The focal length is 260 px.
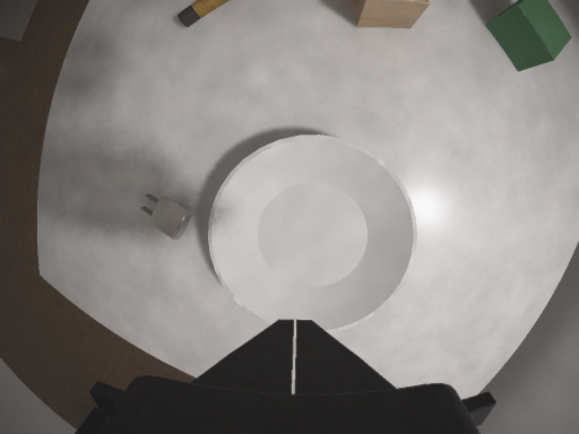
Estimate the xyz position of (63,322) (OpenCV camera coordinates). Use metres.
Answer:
(-1.638, 0.768, 1.319)

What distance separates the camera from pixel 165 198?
7.98 inches

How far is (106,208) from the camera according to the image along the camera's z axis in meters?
0.223

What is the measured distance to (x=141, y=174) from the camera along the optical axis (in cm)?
21.1

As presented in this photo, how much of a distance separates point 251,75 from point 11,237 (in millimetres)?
2348

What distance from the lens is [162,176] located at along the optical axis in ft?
0.689

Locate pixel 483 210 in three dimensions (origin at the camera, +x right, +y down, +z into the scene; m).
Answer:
(0.172, -0.006, 0.191)

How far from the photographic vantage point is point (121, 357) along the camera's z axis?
130.2 centimetres

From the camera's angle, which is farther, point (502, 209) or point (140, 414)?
point (502, 209)

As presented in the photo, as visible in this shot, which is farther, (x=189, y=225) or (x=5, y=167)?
(x=5, y=167)

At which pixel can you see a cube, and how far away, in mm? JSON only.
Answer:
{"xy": [521, 41], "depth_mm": 124}

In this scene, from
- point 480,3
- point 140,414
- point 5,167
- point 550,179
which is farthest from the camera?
point 5,167

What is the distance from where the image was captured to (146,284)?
0.238 metres

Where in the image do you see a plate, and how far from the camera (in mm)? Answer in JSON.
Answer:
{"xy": [312, 232], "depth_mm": 205}

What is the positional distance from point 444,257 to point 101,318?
15.50 inches

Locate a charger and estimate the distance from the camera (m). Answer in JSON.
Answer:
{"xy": [167, 216], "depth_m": 0.197}

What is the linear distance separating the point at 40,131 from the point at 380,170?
5.860ft

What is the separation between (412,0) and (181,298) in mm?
314

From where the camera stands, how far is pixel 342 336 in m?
0.231

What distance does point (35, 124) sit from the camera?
989mm
